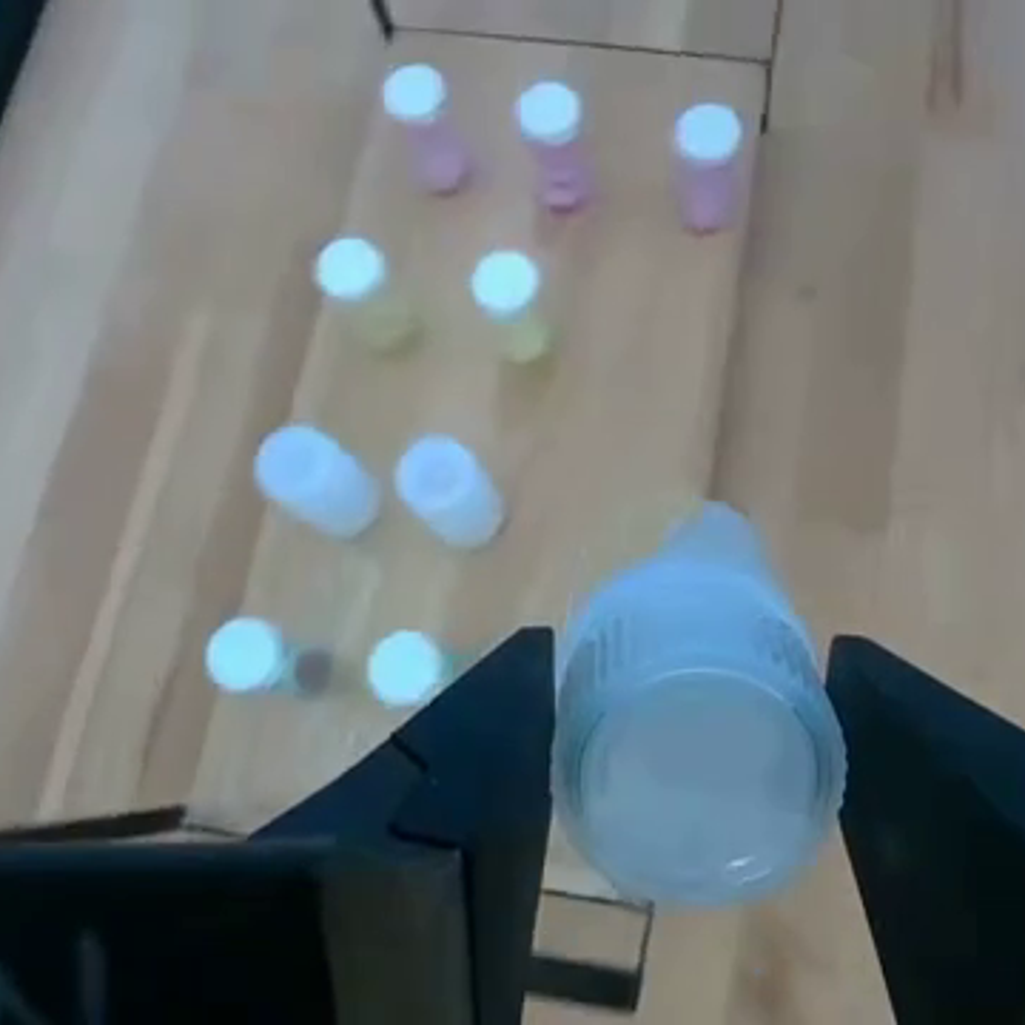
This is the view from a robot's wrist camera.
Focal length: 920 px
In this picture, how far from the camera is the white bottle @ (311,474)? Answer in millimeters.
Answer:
Roughly 357mm.
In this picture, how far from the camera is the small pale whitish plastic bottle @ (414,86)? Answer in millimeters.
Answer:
Roughly 398mm.
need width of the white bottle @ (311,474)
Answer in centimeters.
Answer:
Roughly 3.2cm.
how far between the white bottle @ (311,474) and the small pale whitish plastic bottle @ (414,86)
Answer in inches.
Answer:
Roughly 7.0in.
